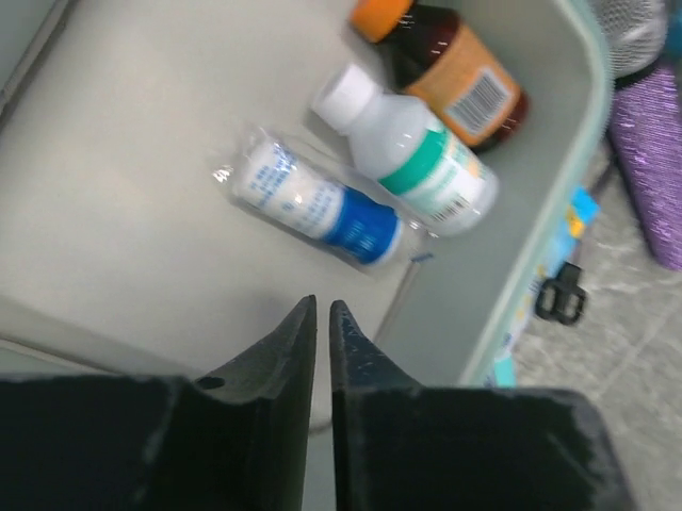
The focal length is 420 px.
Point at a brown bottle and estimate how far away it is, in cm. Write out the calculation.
Pixel: (441, 64)
Edges: (406, 93), (474, 34)
Apparent size = sqrt((474 - 406)^2 + (93 - 34)^2) = 90 px
Real size: about 4.1 cm
Distance from the camera = focal length * real size / apparent size = 420 * 4.1 / 90 = 19.1 cm
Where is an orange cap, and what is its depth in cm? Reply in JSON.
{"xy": [375, 18], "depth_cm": 18.8}
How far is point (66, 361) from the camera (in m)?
0.181
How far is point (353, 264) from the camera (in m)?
0.237
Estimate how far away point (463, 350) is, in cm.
19.6
